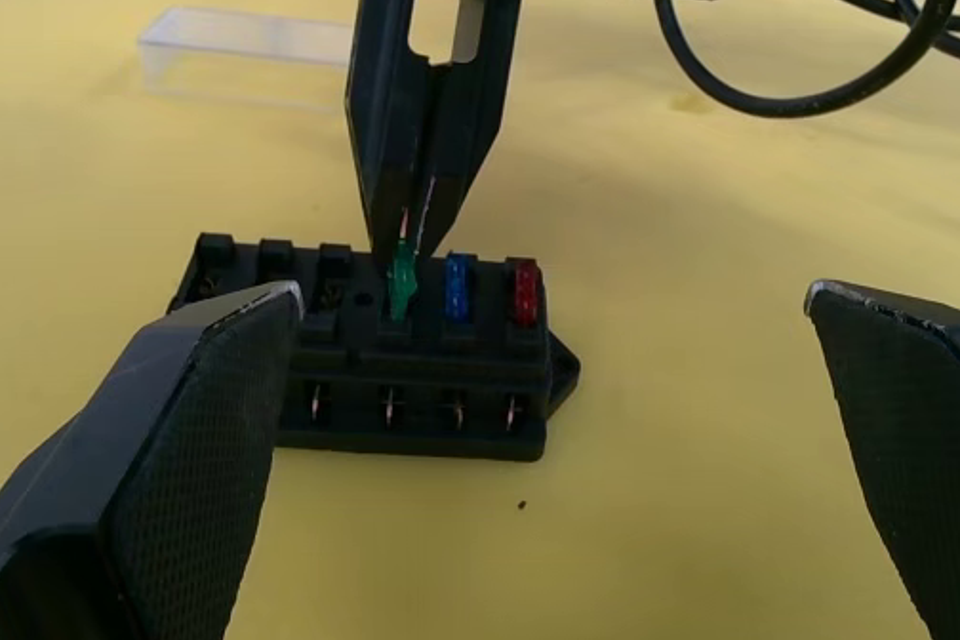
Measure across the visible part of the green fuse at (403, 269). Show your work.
True size ≈ 1.8 cm
Endpoints: (403, 240), (403, 317)
Apparent size = 317 - 240 = 77 px
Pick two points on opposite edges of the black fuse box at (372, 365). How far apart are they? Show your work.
True size ≈ 4.3 cm
Endpoints: (365, 451), (380, 275)
Apparent size = √((380 - 365)² + (451 - 275)²) = 177 px
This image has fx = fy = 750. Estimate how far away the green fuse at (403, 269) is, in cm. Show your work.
Distance from the camera = focal length · true size / apparent size = 750 · 1.8 / 77 = 17.5 cm
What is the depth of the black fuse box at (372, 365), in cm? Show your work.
Distance from the camera = focal length · true size / apparent size = 750 · 4.3 / 177 = 18.2 cm
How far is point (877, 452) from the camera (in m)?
0.086
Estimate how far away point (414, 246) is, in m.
0.183
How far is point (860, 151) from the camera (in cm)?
31.6
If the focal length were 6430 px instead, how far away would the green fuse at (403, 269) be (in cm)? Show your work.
Distance from the camera = focal length · true size / apparent size = 6430 · 1.8 / 77 = 150.3 cm
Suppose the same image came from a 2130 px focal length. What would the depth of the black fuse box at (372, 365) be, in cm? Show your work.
Distance from the camera = focal length · true size / apparent size = 2130 · 4.3 / 177 = 51.7 cm
